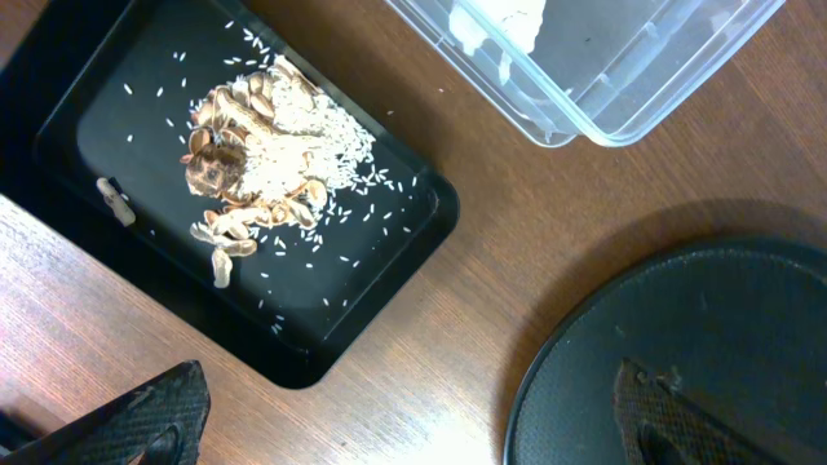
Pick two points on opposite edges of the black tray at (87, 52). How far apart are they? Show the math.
True size: about 19.0 cm
Opposite edges: (135, 282), (295, 53)
Apparent size = sqrt((295 - 135)^2 + (282 - 53)^2) = 279 px
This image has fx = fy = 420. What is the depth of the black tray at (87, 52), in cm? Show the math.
Distance = focal length * true size / apparent size = 420 * 19.0 / 279 = 28.6 cm
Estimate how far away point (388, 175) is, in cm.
31.1
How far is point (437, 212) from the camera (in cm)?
31.9
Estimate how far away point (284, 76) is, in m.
0.287
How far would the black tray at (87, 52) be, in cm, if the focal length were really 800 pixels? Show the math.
Distance = focal length * true size / apparent size = 800 * 19.0 / 279 = 54.5 cm
